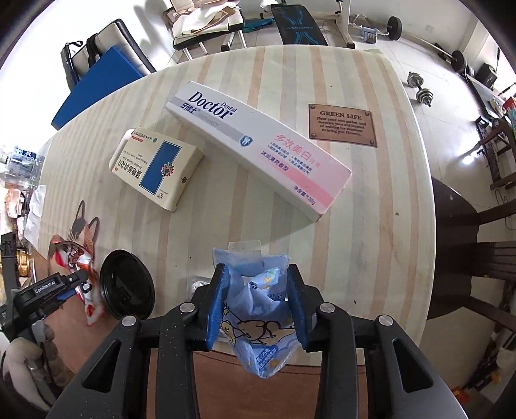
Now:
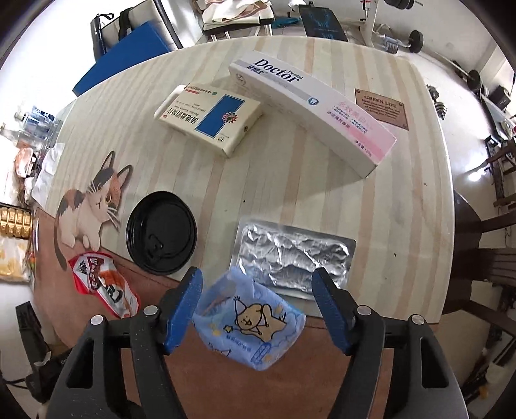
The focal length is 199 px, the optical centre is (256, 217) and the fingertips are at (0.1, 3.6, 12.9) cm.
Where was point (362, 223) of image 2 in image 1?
[312, 275]
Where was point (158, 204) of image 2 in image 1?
[121, 260]
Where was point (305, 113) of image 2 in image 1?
[238, 156]
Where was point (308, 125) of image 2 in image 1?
[247, 167]
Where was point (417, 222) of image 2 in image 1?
[385, 262]
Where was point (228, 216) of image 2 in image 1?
[178, 271]
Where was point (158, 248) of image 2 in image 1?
[127, 299]
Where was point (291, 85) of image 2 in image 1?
[223, 122]
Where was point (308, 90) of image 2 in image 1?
[241, 126]
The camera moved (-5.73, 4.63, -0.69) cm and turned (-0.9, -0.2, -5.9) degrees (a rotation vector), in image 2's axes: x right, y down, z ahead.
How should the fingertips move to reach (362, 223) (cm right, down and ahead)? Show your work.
Match in image 1: (312, 275)
Lens distortion: too large to triangulate
Depth ~ 17.4 cm
Right of the camera ~ 10.3 cm
Down from the camera ~ 0.6 cm
Offset = (right, down, depth) - fingertips = (10.3, 0.6, 17.4) - (0.1, 3.6, 12.9) = (10.2, -3.0, 4.5) cm
Between the fingers? no
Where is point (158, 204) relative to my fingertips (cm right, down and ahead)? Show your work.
Match in image 1: (121, 260)
Lens distortion: too large to triangulate
Depth ~ 20.7 cm
Right of the camera ~ -11.2 cm
Down from the camera ~ -1.5 cm
Offset = (right, down, depth) - fingertips = (-11.2, -1.5, 20.7) - (0.1, 3.6, 12.9) = (-11.3, -5.1, 7.8) cm
Between the fingers? no
